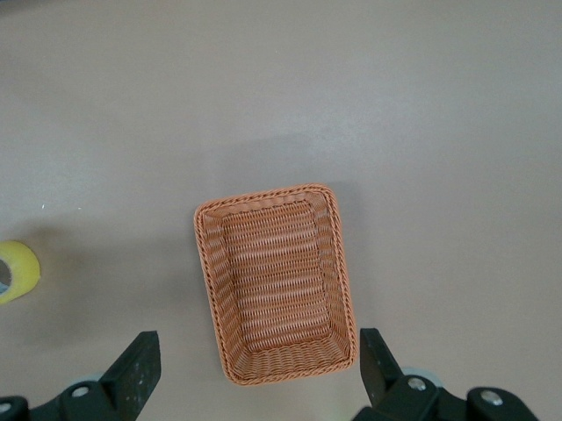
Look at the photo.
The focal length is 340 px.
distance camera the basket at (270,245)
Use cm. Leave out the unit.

63.8

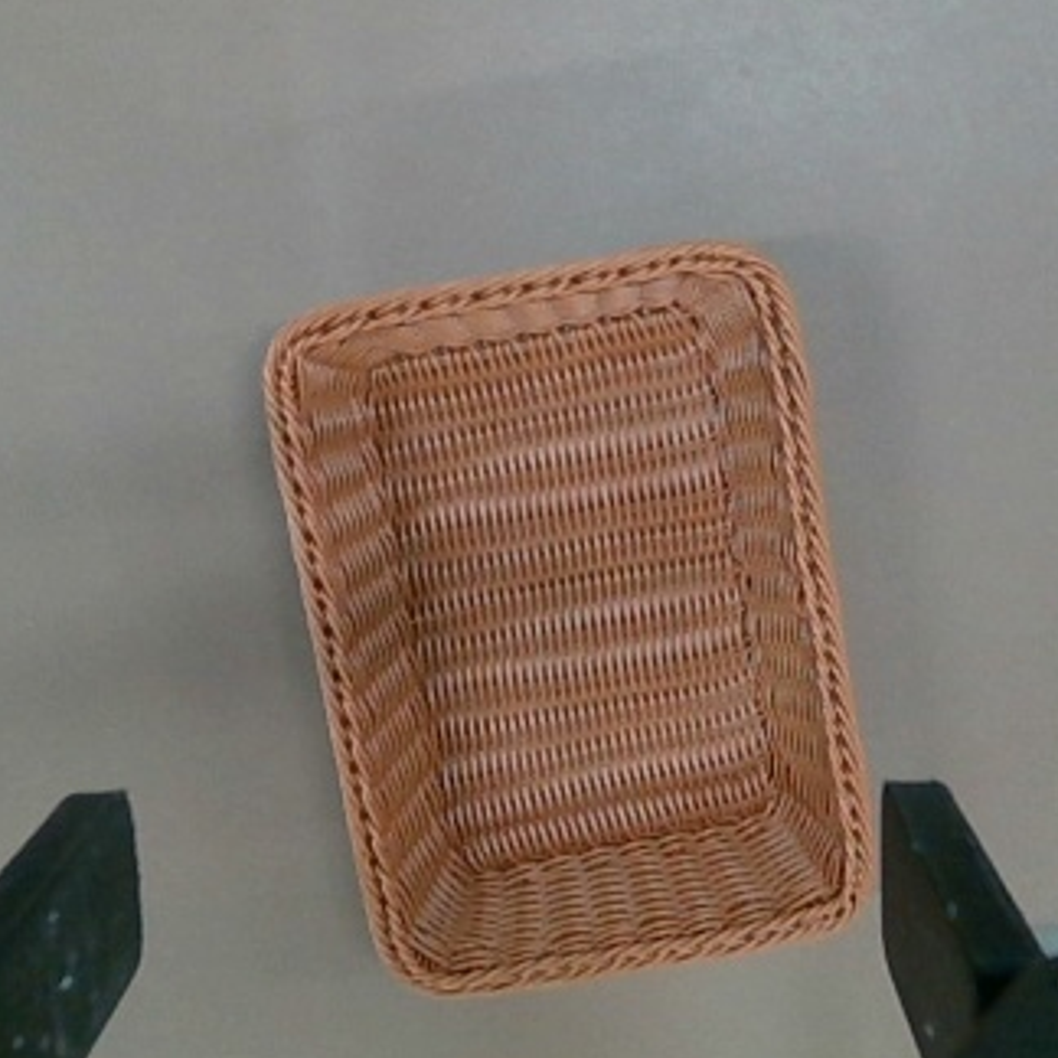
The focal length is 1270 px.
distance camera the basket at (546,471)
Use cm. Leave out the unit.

63.8

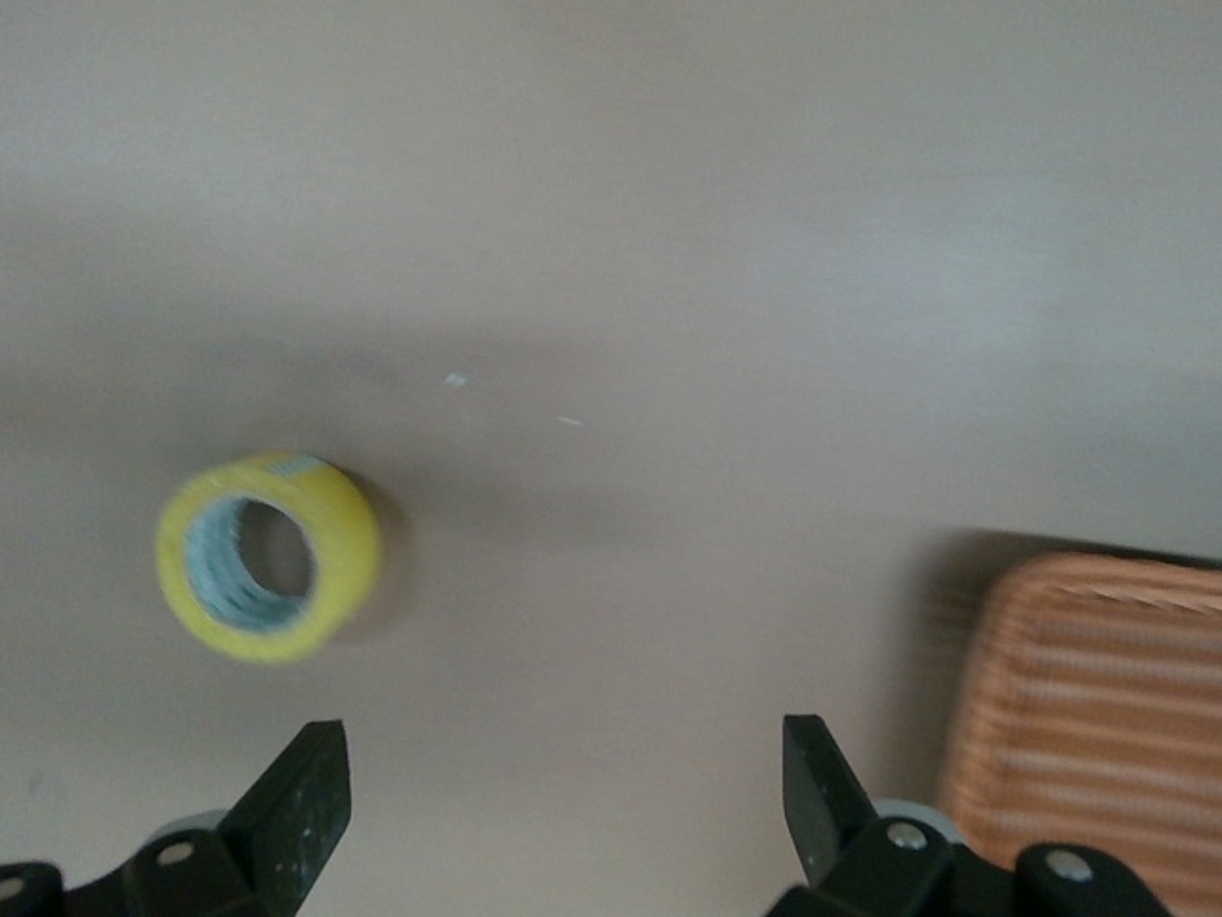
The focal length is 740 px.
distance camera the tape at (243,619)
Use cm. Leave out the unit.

39.8

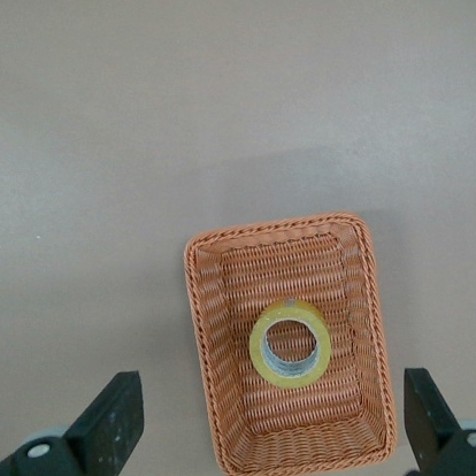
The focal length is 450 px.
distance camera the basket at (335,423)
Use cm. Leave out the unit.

64.1

